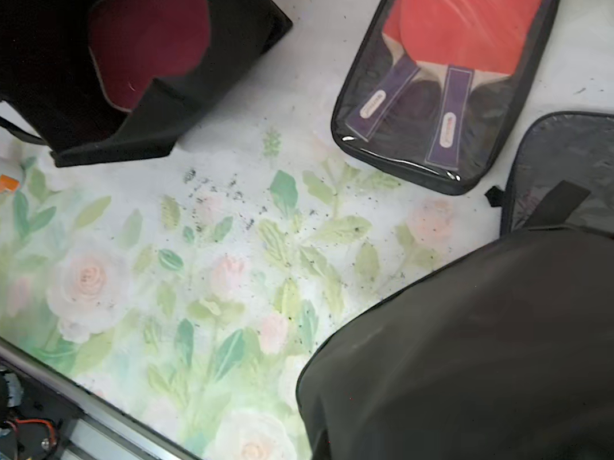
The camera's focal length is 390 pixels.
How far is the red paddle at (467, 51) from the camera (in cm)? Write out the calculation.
Actual size ≈ 12.7 cm
Opposite edges: (400, 26), (515, 69)
Apparent size = √((515 − 400)² + (69 − 26)²) = 123 px
Distance from the camera = focal length × actual size ÷ apparent size = 390 × 12.7 ÷ 123 = 40.3 cm
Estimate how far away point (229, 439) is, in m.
0.37
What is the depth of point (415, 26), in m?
0.41
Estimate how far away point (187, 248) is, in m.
0.42
